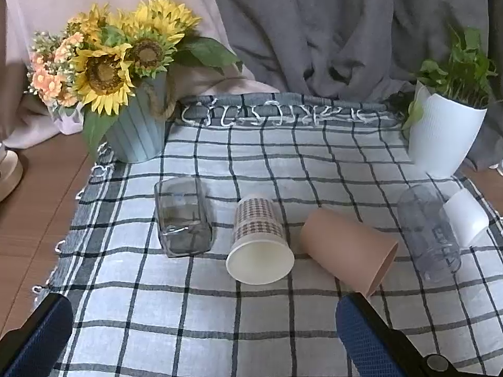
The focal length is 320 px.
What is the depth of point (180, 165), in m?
0.55
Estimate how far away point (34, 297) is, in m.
0.37
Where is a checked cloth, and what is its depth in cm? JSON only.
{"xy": [188, 374], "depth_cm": 29.2}
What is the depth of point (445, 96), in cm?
38.4
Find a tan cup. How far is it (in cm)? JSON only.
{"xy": [357, 254], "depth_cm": 30.9}
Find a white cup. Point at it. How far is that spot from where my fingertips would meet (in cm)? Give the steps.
Where the fingertips would meet: pixel (203, 288), depth ≈ 13.1 cm
White cup: pixel (261, 258), depth ≈ 34.4 cm
Forward = object depth − fingertip depth = 34.4 − 13.1 = 21.3 cm
Right of the fingertips ≈ 6.3 cm
Down from the fingertips ≈ 2.5 cm
Total distance = √(forward² + right² + down²) = √(21.3² + 6.3² + 2.5²) = 22.4 cm
